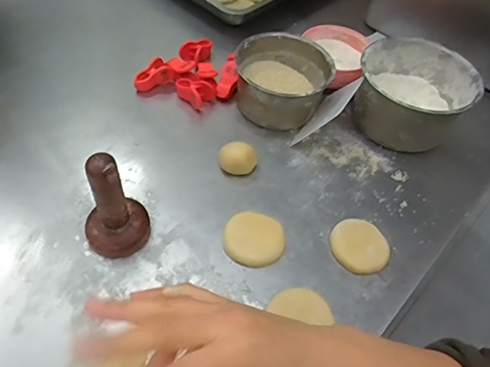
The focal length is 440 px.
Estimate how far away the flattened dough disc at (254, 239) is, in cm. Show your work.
Endpoints: (222, 239), (285, 239)
Real span: about 7.0 cm
Apparent span = 285 - 222 = 63 px
Distance = focal length * real span / apparent span = 440 * 7.0 / 63 = 48.9 cm
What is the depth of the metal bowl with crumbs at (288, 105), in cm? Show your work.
Endpoints: (237, 71), (335, 71)
Real span: about 14.0 cm
Apparent span = 335 - 237 = 98 px
Distance = focal length * real span / apparent span = 440 * 14.0 / 98 = 62.9 cm
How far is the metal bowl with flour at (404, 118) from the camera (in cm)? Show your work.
Endpoints: (355, 94), (483, 94)
Real span: about 17.9 cm
Apparent span = 483 - 355 = 128 px
Distance = focal length * real span / apparent span = 440 * 17.9 / 128 = 61.5 cm
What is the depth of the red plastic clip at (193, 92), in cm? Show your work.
Endpoints: (175, 90), (216, 90)
Real span: about 5.9 cm
Apparent span = 216 - 175 = 41 px
Distance = focal length * real span / apparent span = 440 * 5.9 / 41 = 63.3 cm
